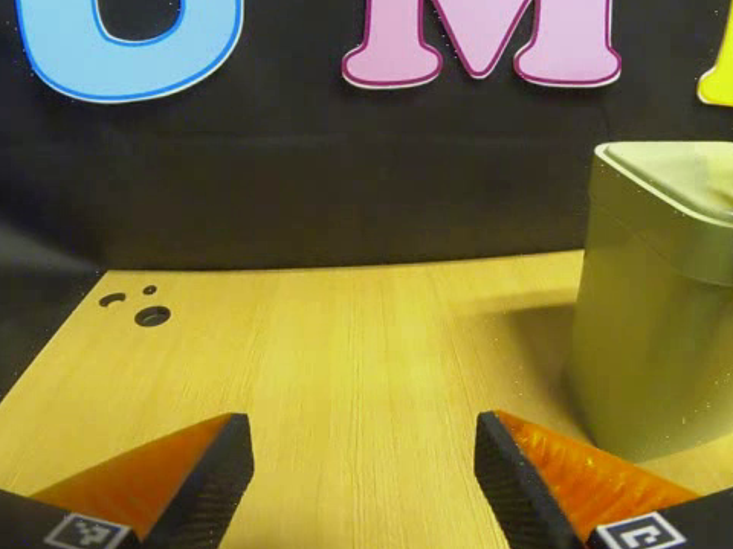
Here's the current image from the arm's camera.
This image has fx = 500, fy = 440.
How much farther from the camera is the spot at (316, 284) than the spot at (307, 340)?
by 11.7 centimetres
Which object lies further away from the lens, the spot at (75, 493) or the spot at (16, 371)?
The spot at (16, 371) lies farther out.
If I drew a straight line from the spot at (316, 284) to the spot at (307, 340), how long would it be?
I'd say 14.0 centimetres.
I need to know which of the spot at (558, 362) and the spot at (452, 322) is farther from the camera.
The farther one is the spot at (452, 322).
